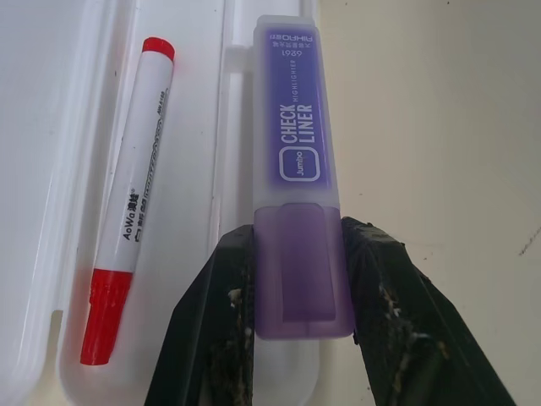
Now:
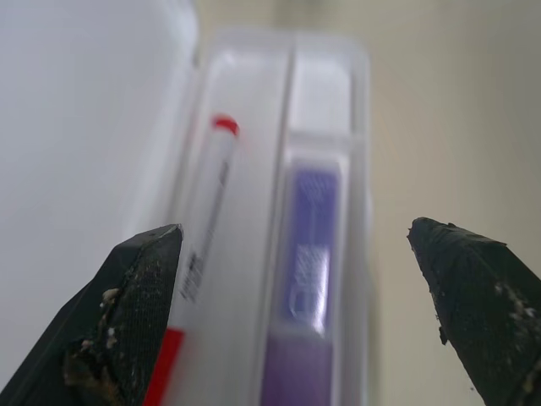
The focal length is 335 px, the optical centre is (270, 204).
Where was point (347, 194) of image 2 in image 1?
hidden
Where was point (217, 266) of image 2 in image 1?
[161, 203]
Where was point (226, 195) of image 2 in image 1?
[166, 127]
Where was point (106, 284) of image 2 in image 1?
on the gripper
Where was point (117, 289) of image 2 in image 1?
on the gripper
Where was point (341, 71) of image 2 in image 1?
out of view
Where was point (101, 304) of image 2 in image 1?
on the gripper
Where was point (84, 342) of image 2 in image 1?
on the gripper
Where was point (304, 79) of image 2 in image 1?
out of view
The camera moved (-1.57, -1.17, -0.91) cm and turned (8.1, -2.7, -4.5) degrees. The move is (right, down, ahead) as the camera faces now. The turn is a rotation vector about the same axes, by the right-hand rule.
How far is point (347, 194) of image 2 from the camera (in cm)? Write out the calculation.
In image 1: hidden, so can't triangulate
Depth by eye ~ 15.8 cm
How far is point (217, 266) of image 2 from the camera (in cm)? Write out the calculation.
In image 1: (161, 203)
Lens distortion: small
Without the rotation = (161, 203) rotated by (-8.1, 2.7, 4.5) degrees = (176, 242)
Disparity in x = 176 - 217 = -41 px
Pixels from centre = 176 - 270 = -94 px
Depth = (focal length * move right - pixels from centre * move ahead) / disparity = (335 * (-1.57) - (-94) * (-0.91)) / (-41) = (-525.95 - 85.54) / (-41) = -611.49 / (-41) = 14.9 cm
